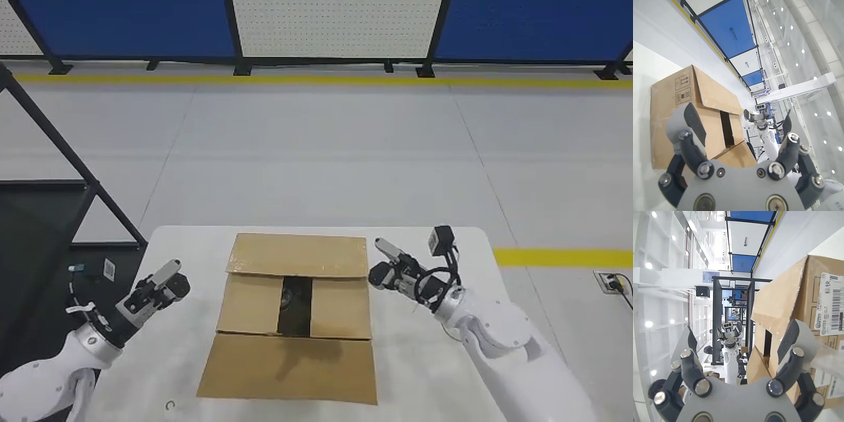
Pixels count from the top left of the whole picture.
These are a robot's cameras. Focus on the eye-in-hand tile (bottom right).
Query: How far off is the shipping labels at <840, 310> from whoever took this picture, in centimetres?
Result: Roughly 11.7 centimetres from the viewpoint.
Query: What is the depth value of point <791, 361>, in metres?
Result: Point <791, 361> sits about 0.066 metres away.
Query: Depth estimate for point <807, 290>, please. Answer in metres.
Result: I'd say 0.116 metres.
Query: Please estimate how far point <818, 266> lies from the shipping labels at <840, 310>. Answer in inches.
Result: 2.6 inches or so.
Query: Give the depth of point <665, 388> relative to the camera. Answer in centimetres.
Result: Its depth is about 6.8 centimetres.
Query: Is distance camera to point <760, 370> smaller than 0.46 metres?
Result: Yes
